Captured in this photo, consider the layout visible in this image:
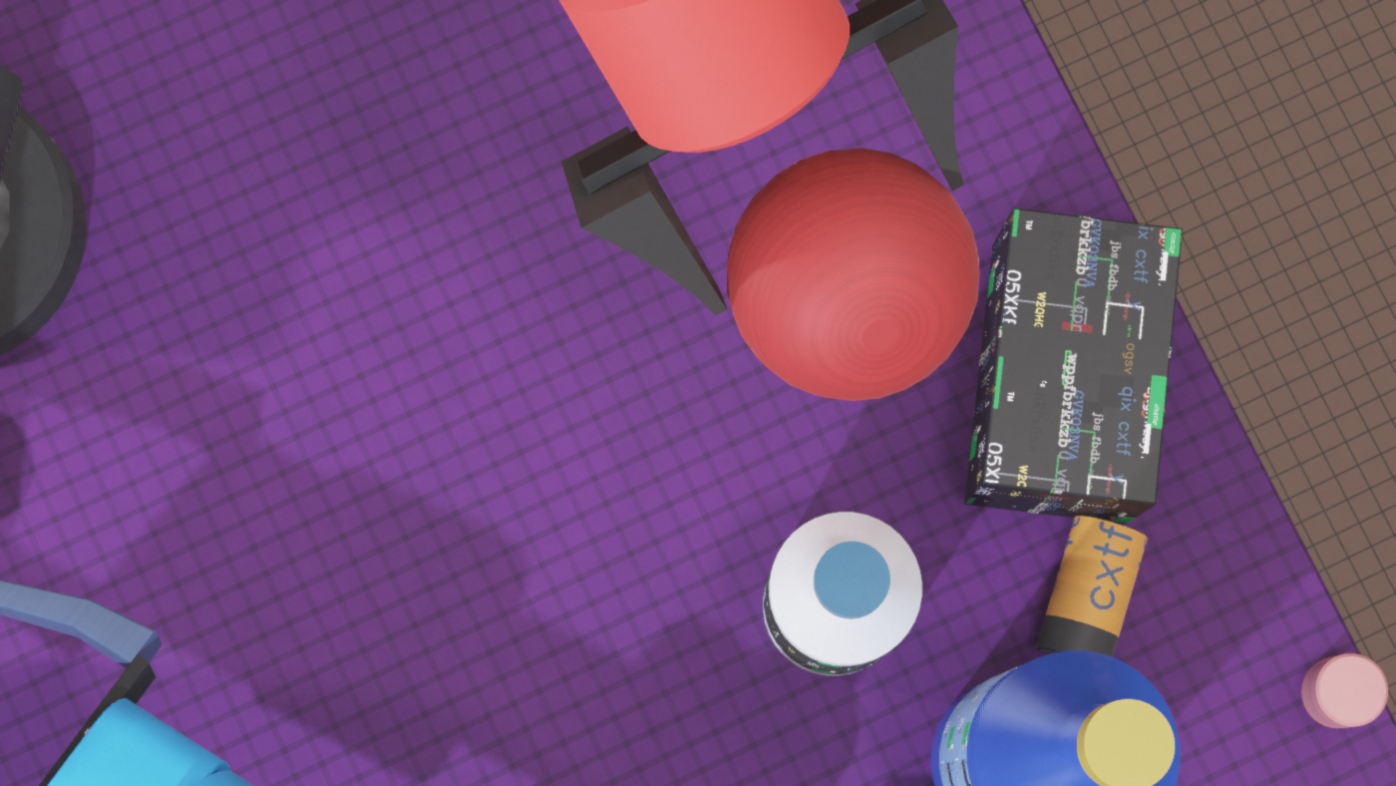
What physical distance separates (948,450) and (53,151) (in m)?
0.42

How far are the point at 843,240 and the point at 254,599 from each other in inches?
17.85

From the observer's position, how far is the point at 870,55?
1232 millimetres

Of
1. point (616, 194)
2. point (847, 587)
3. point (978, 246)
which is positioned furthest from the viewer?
point (978, 246)

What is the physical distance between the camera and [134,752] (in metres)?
1.03

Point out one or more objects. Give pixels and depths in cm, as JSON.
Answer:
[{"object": "battery", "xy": [1092, 588], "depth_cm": 116.1}, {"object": "box", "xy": [1074, 366], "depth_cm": 113.0}]

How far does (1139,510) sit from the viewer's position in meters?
1.15

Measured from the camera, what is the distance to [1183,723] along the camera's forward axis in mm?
1185

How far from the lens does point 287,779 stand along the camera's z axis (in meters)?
1.18

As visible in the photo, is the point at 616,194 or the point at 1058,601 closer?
the point at 616,194

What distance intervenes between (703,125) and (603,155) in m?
0.05

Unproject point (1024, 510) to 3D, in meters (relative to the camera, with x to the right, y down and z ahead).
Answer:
(0.145, 0.052, 1.193)

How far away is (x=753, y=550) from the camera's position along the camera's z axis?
3.924 feet

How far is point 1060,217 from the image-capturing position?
1.14 metres

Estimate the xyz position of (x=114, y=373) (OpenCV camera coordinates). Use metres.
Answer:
(-0.263, -0.009, 1.207)

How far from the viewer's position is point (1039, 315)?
3.718 feet

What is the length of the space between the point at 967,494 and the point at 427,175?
0.28 meters
